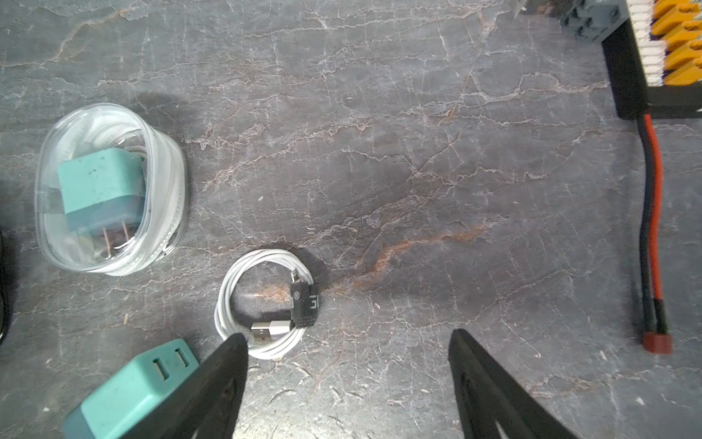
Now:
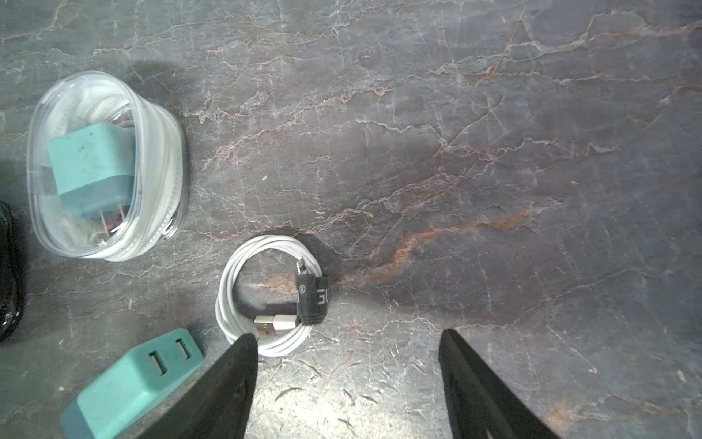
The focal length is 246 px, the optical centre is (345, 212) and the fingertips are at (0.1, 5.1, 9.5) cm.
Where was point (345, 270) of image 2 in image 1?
[334, 278]
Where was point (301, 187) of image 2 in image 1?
[293, 206]
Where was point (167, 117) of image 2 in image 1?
[171, 144]
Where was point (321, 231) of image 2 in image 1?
[311, 244]
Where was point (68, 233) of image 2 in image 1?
[73, 249]
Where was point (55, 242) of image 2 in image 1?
[60, 258]
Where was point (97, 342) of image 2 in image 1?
[88, 358]
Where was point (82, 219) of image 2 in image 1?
[88, 236]
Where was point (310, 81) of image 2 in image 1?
[302, 116]
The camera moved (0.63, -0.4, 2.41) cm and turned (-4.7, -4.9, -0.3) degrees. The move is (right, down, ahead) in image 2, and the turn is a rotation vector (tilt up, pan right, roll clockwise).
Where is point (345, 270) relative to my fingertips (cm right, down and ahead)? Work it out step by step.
Same point in image 1: (334, 278)
Lens distortion: small
Without the rotation = (334, 278) rotated by (4.7, 4.9, 0.3) degrees = (355, 257)
Parallax in y = 257 - 270 = -13 px
Pixels from centre = 257 - 212 = 45 px
Depth = (focal length * move down - pixels from centre * move ahead) / parallax = (246 * (-0.4) - 45 * 2.41) / (-13) = (-98.4 - 108.45) / (-13) = -206.85 / (-13) = 15.9 cm
Right of the camera ~ 0.1 cm
Down from the camera ~ 3.4 cm
From the fingertips = (right, down, depth) - fingertips = (0.1, 3.4, 15.9) - (0.1, 5.1, 9.5) = (0.0, -1.7, 6.4) cm
Between the fingers? no
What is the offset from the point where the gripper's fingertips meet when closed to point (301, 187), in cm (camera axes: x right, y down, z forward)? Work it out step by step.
Same point in image 1: (293, 206)
Lens distortion: small
Without the rotation = (293, 206) rotated by (4.7, 4.9, 0.3) degrees = (315, 186)
Parallax in x = 315 - 301 = 14 px
Pixels from centre = 315 - 345 = -30 px
Depth = (focal length * move right - pixels from centre * move ahead) / parallax = (246 * 0.63 - (-30) * 2.41) / 14 = (154.98 - (-72.3)) / 14 = 227.28 / 14 = 16.2 cm
Right of the camera = (x - centre x) * depth / focal length = (301 - 345) * 16.2 / 246 = -2.9 cm
Down from the camera = (y - centre y) * depth / focal length = (187 - 212) * 16.2 / 246 = -1.6 cm
From the fingertips = (right, down, depth) - fingertips = (-2.9, -1.6, 16.2) - (0.1, 5.1, 9.5) = (-3.0, -6.7, 6.7) cm
Between the fingers? no
